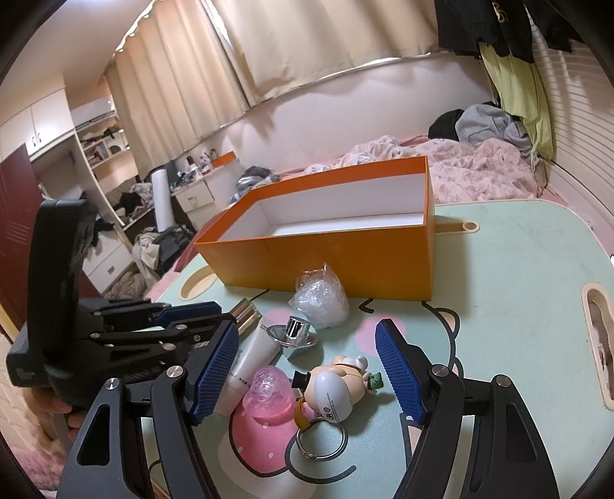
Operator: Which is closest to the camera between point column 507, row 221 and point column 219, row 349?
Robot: point column 219, row 349
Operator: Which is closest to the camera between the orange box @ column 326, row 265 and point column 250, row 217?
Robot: the orange box @ column 326, row 265
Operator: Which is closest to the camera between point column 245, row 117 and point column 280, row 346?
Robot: point column 280, row 346
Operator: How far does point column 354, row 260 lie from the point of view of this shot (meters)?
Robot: about 0.163 metres
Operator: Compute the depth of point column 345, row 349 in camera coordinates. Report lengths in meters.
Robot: about 0.157 metres
